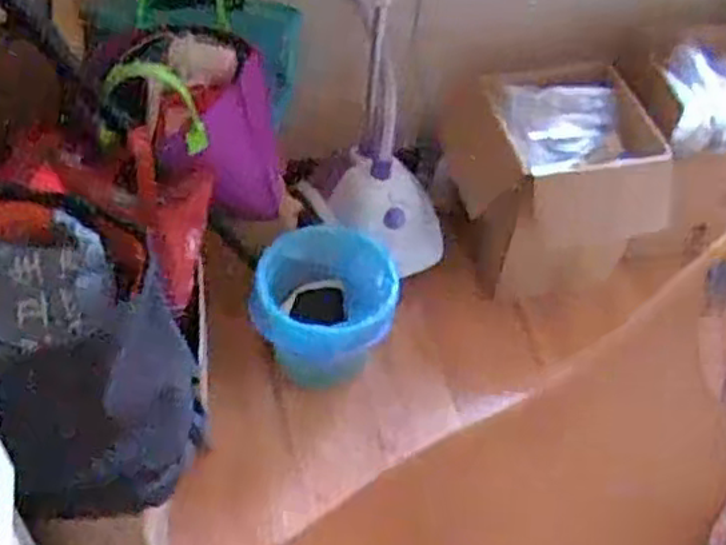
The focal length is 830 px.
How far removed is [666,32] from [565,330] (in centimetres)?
67.1

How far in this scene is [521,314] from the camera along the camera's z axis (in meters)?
1.88

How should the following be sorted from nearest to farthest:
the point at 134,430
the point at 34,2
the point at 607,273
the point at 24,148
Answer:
the point at 134,430
the point at 24,148
the point at 34,2
the point at 607,273

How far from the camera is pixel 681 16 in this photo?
1.78 meters

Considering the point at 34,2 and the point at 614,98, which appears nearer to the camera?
the point at 34,2

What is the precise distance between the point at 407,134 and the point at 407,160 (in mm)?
55

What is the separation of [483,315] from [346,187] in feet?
1.46

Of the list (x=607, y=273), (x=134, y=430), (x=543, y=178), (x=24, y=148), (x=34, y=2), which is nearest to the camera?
(x=134, y=430)

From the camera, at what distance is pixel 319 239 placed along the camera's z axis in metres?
1.59

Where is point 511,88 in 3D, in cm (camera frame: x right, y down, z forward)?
(29.8, -37.0, 171.5)

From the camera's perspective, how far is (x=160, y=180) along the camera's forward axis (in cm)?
134.0

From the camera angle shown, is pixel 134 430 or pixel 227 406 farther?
pixel 227 406

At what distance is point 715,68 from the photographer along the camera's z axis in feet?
5.52

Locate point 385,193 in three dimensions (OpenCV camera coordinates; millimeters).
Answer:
(43, -163, 1735)

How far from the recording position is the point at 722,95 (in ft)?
5.40

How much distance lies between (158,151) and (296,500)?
704 millimetres

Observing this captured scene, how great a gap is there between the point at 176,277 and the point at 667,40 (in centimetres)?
115.6

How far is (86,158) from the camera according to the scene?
4.240 feet

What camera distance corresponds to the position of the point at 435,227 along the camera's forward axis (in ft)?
5.65

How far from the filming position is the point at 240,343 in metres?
1.58

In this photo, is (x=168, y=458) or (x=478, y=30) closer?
(x=168, y=458)

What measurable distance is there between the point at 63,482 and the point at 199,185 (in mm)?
566

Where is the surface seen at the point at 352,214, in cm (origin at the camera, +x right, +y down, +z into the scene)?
(-2.3, -12.0, 174.8)
